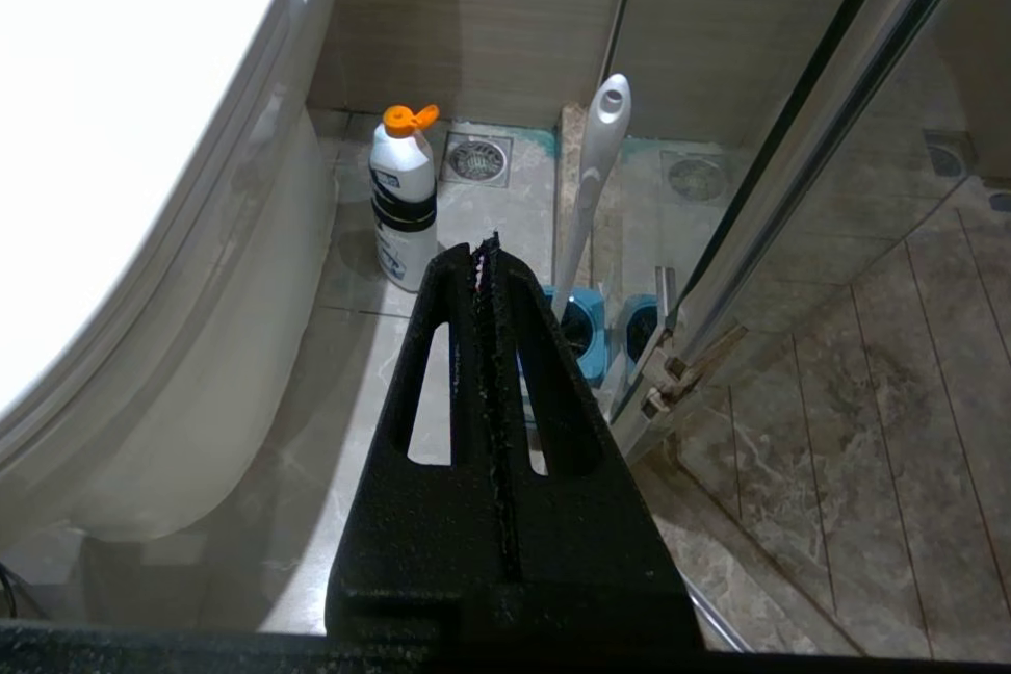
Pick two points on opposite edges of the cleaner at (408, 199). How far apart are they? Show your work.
Physical span ≈ 7.2 cm
Endpoints: (370, 199), (437, 199)
Span in pixels = 437 − 370 = 67 px
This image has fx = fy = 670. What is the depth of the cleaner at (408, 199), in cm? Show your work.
Depth = focal length × physical span / span in pixels = 670 × 7.2 / 67 = 72.0 cm
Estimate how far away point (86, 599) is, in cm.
66.0
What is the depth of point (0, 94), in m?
0.421
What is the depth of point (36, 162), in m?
0.386
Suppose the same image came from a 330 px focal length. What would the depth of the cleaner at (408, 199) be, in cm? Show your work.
Depth = focal length × physical span / span in pixels = 330 × 7.2 / 67 = 35.5 cm
